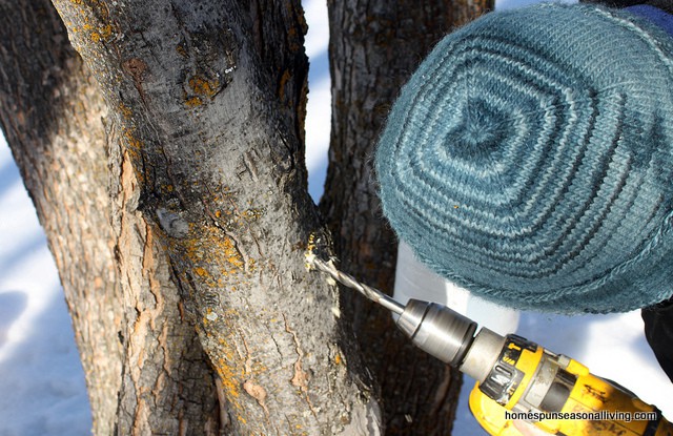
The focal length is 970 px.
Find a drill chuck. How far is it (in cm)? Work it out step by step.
Pixel: (437, 330)
Endpoints: (404, 311), (469, 348)
Span in the image = sqrt((469 - 404)^2 + (348 - 311)^2) = 75 px
Actual span: about 6.2 cm
Depth = focal length * actual span / span in the image = 970 * 6.2 / 75 = 80.2 cm
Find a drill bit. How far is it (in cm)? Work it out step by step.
Pixel: (357, 285)
Endpoints: (308, 258), (403, 311)
Span in the image = sqrt((403 - 308)^2 + (311 - 258)^2) = 109 px
Actual span: about 9.2 cm
Depth = focal length * actual span / span in the image = 970 * 9.2 / 109 = 81.9 cm
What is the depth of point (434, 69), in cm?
75.8
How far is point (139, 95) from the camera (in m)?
0.699
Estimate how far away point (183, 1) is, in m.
0.679
